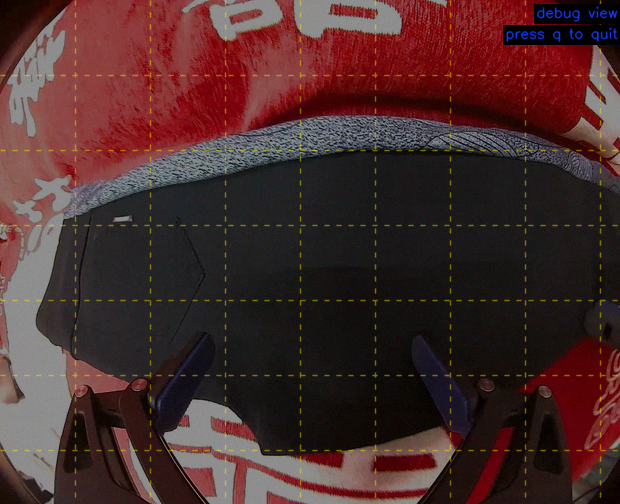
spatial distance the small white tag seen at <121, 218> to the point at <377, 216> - 24.7 cm.
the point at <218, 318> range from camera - 14.9 cm.
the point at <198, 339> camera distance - 9.9 cm.
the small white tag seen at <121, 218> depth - 19.1 cm.
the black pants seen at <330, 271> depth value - 15.0 cm.
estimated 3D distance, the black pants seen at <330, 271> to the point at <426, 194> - 9.1 cm.
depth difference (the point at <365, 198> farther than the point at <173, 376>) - 8.9 cm.
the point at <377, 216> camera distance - 15.7 cm.
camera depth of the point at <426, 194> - 15.6 cm.
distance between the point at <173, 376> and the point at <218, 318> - 7.7 cm.
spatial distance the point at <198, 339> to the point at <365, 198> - 13.7 cm.
